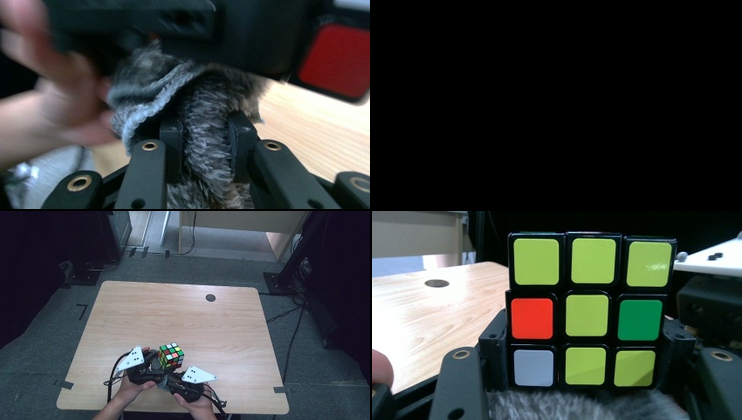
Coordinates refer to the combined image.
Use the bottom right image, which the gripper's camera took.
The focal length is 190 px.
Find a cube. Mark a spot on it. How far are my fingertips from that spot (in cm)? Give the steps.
Where the fingertips would meet: at (573, 318), depth ~ 11.2 cm
Cube: at (587, 311), depth ~ 7.5 cm
Forward = object depth - fingertip depth = 7.5 - 11.2 = -3.7 cm
Right of the fingertips ~ 0.3 cm
Down from the fingertips ~ -0.3 cm
Distance = sqrt(forward**2 + right**2 + down**2) = sqrt((-3.7)**2 + 0.3**2 + (-0.3)**2) = 3.7 cm
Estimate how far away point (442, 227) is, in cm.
149.9
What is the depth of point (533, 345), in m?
0.080
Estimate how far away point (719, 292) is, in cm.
10.1
